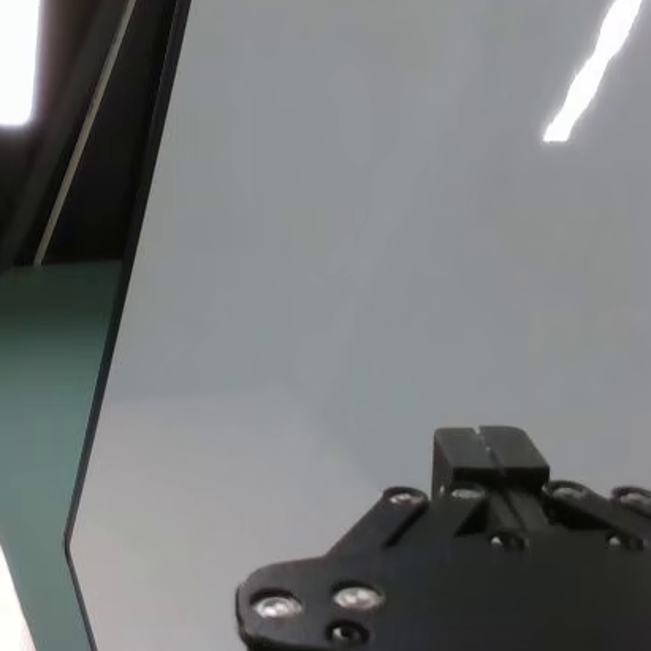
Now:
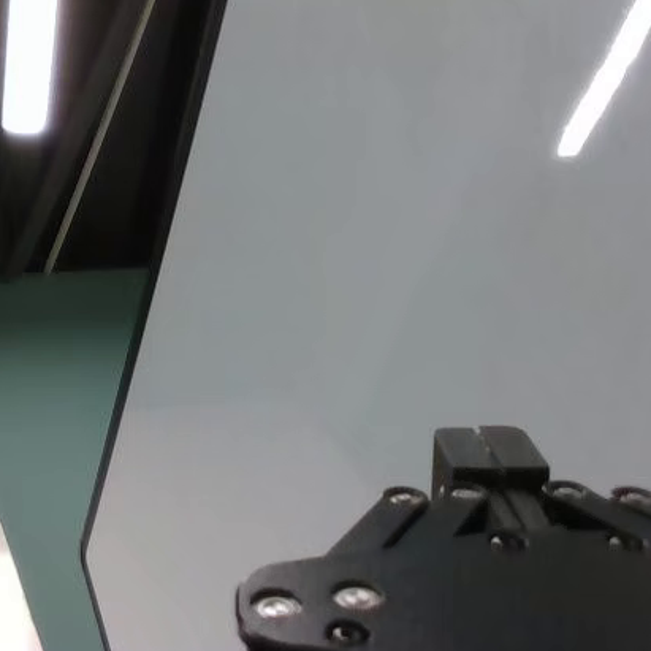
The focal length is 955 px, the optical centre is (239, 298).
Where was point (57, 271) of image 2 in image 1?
[46, 264]
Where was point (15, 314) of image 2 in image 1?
[4, 307]
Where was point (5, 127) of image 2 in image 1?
out of view
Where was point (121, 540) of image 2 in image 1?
[103, 531]
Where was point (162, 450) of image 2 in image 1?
[140, 439]
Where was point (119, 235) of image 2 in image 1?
[109, 226]
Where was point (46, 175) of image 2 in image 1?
[33, 166]
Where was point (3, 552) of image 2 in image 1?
out of view
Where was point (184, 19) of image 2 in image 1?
[170, 8]
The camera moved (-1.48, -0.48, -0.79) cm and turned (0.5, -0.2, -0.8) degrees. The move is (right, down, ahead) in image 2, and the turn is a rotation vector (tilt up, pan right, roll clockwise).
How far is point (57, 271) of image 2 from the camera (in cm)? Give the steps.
In image 1: (46, 264)
Lens distortion: small
With the camera's turn undone = (46, 264) rotated by (-0.5, 0.2, 0.8) degrees = (50, 270)
Disparity in x = 50 − 57 = -7 px, too small to triangulate
Depth by eye ≈ 259.8 cm
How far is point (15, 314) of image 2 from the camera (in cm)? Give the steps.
In image 1: (4, 307)
Lens distortion: small
With the camera's turn undone = (4, 307) rotated by (-0.5, 0.2, 0.8) degrees = (7, 312)
Disparity in x = 7 − 15 = -8 px, too small to triangulate
Depth by eye ≈ 238.9 cm
